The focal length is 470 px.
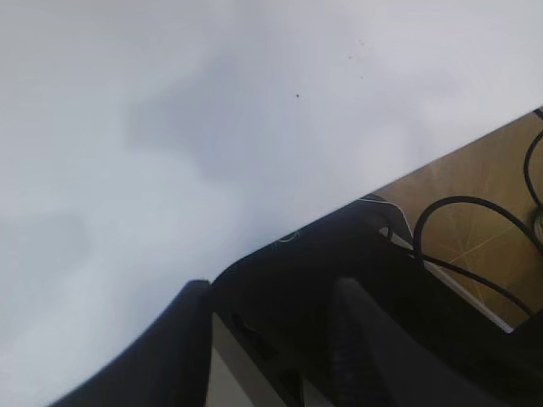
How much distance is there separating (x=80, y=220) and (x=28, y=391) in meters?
0.086

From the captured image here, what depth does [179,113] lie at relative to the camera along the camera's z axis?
0.252 m

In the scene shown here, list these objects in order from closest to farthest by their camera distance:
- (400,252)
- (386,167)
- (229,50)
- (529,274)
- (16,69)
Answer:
(16,69) → (229,50) → (386,167) → (400,252) → (529,274)

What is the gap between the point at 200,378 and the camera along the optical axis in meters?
0.106

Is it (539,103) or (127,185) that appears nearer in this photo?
(127,185)

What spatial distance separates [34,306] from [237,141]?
13.2 cm

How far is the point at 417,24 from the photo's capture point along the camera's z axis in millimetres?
290

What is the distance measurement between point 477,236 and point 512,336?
762 millimetres

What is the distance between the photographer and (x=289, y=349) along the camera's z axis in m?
0.634

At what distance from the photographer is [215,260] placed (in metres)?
0.257

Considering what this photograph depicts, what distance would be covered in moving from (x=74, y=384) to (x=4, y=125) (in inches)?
5.22

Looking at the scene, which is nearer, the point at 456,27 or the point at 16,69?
the point at 16,69

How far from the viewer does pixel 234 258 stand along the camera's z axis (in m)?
0.260

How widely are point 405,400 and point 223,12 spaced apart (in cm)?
23.5

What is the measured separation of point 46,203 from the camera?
0.235 m

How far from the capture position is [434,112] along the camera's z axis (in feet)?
0.963

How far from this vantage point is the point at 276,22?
26.6 centimetres

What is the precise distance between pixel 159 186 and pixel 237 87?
69mm

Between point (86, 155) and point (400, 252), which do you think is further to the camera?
point (400, 252)

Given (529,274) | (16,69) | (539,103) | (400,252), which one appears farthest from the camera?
(529,274)

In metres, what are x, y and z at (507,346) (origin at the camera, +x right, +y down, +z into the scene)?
(0.225, 0.136, 0.463)

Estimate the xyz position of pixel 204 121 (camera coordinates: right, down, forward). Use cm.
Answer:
(-3.7, -4.5, 25.6)

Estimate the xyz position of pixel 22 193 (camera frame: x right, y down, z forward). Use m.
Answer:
(-0.123, -0.005, 0.232)
